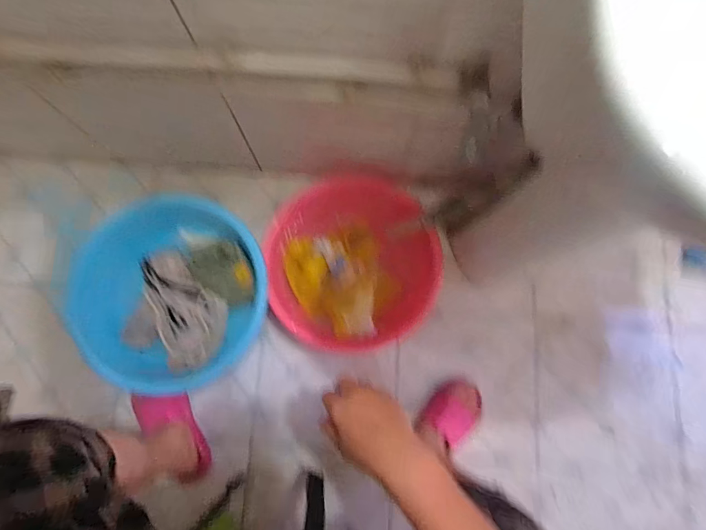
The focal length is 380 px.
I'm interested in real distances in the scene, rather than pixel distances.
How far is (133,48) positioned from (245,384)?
0.633m

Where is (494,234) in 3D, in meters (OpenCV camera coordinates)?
(0.312, -0.068, 0.845)

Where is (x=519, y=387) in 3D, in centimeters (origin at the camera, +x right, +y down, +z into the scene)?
(35.1, 25.8, 81.0)

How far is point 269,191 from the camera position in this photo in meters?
0.928

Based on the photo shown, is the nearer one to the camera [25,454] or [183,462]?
[25,454]

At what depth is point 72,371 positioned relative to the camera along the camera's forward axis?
87.3cm

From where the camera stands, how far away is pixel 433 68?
0.526m

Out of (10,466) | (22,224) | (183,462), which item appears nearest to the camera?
(10,466)

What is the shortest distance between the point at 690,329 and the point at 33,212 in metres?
1.528

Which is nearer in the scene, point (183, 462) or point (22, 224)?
point (183, 462)

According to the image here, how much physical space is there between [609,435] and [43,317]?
1.273 meters

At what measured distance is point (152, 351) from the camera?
31.34 inches

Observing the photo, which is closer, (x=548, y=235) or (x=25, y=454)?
(x=25, y=454)

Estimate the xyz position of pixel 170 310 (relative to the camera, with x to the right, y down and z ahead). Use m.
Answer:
(-0.379, 0.095, 0.801)

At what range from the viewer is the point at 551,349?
2.802ft

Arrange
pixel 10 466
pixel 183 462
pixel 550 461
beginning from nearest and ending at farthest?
1. pixel 10 466
2. pixel 183 462
3. pixel 550 461

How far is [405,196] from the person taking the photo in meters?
0.802

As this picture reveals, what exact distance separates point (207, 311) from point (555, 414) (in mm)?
760

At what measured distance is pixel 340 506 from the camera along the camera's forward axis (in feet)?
2.538

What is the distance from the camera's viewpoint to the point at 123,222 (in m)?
0.768

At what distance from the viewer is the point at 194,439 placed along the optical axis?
771 mm

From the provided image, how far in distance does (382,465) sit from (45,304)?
921mm

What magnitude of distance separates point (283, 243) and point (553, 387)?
0.642 m
